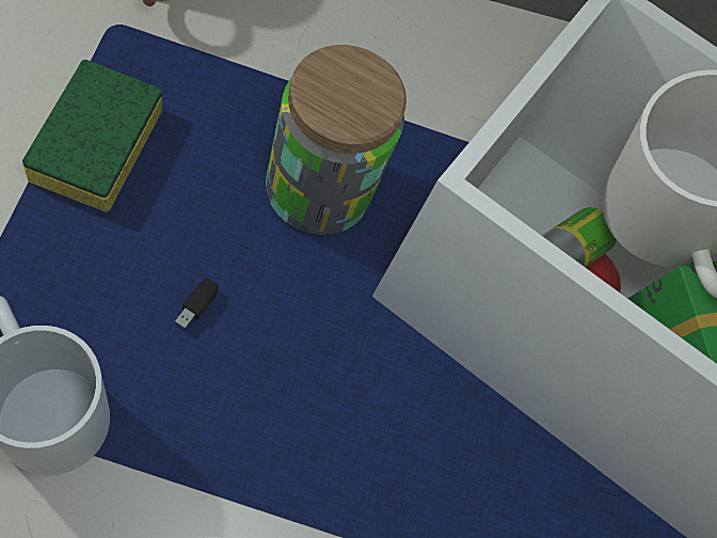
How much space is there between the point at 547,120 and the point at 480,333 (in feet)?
0.647

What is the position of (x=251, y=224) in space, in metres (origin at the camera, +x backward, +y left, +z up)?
(-0.637, 0.078, 0.032)

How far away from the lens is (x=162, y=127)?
655 mm

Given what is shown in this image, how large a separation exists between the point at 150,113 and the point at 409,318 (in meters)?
0.235

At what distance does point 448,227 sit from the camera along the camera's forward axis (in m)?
0.508

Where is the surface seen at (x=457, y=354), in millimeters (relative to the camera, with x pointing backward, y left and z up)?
(-618, -69, -60)

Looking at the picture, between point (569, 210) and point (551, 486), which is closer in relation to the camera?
point (551, 486)

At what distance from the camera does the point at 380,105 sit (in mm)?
545

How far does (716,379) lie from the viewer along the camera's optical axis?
46.5cm

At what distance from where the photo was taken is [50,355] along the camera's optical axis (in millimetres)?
539

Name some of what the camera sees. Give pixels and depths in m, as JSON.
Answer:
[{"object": "plug", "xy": [197, 302], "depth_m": 0.594}, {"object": "mug", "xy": [708, 159], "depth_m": 0.559}, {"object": "sponge", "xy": [93, 136], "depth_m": 0.609}, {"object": "jar", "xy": [334, 138], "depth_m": 0.530}]

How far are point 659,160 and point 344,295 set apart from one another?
0.227 m

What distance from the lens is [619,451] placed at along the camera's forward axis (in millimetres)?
577

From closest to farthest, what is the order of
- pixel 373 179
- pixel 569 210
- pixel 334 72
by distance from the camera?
pixel 334 72 < pixel 373 179 < pixel 569 210

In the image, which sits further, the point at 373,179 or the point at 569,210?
the point at 569,210

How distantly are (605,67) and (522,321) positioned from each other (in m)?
0.197

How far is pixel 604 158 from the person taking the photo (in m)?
0.673

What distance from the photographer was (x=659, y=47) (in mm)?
571
